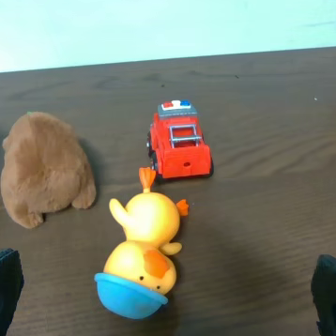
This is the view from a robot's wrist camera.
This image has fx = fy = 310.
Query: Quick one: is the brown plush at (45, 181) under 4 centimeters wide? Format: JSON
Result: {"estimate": false}
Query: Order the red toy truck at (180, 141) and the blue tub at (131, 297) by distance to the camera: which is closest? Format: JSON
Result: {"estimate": "blue tub"}
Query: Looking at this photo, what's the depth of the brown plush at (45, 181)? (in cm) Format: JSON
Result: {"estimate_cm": 27.6}
